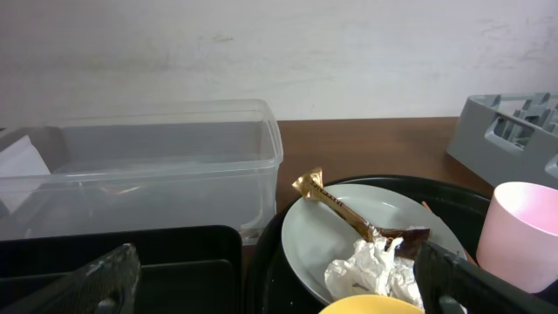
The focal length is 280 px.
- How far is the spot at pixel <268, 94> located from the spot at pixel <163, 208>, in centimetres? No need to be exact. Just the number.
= 37
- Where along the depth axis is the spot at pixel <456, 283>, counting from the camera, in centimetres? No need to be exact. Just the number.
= 7
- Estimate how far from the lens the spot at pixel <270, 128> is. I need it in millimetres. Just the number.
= 348
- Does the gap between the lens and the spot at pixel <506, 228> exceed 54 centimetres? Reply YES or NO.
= NO
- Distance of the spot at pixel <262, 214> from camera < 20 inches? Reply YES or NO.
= YES
